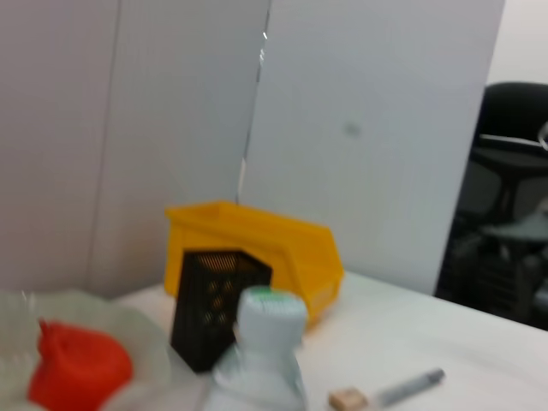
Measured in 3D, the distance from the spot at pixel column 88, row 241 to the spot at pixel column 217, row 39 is 37.4 centimeters.
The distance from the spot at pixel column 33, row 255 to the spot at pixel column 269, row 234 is 31.0 centimeters.
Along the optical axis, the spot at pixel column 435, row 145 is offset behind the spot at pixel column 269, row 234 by 14.4 centimeters.
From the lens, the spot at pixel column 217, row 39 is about 81.6 centimeters away.
